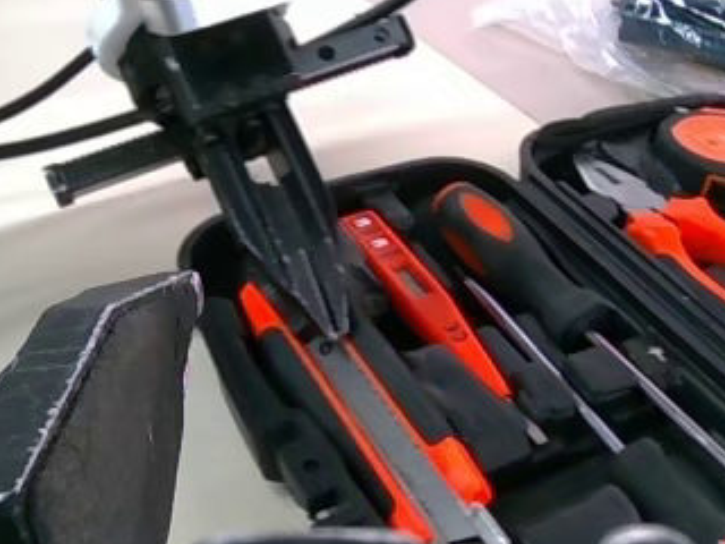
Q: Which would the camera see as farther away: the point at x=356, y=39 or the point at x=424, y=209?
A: The point at x=424, y=209.
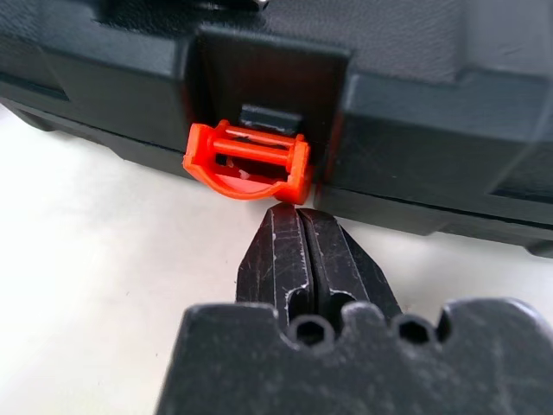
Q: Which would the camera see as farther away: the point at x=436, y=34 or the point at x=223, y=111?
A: The point at x=223, y=111.
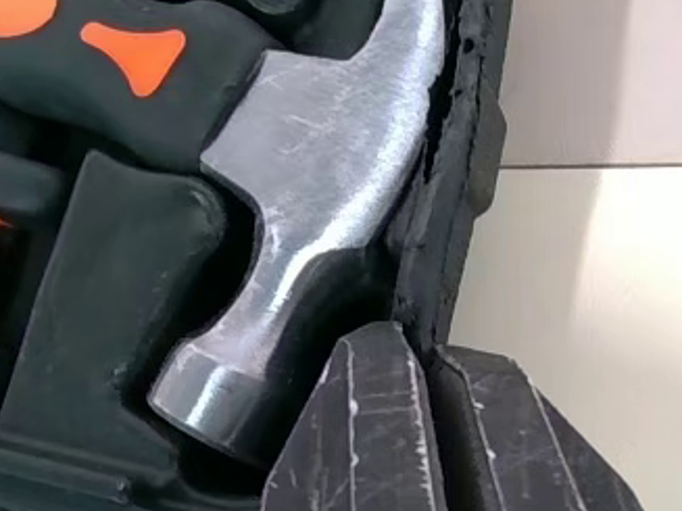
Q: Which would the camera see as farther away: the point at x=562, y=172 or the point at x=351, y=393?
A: The point at x=562, y=172.
